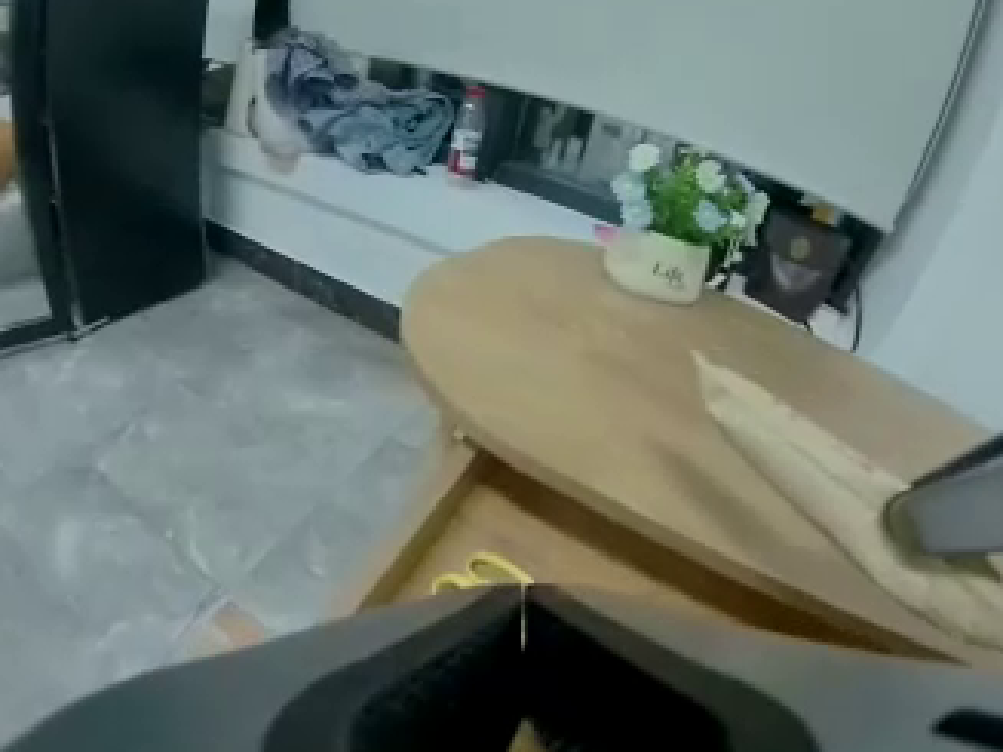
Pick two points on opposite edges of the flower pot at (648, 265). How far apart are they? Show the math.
Actual size ≈ 12.4 cm
Edges: (604, 253), (703, 278)
Apparent size = √((703 - 604)² + (278 - 253)²) = 102 px
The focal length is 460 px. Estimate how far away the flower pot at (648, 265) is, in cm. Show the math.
Depth = focal length · actual size / apparent size = 460 · 12.4 / 102 = 55.9 cm
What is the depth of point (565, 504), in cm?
38.1
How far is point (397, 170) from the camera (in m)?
1.003
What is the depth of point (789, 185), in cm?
77.3
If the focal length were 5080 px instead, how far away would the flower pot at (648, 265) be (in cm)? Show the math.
Depth = focal length · actual size / apparent size = 5080 · 12.4 / 102 = 617.6 cm
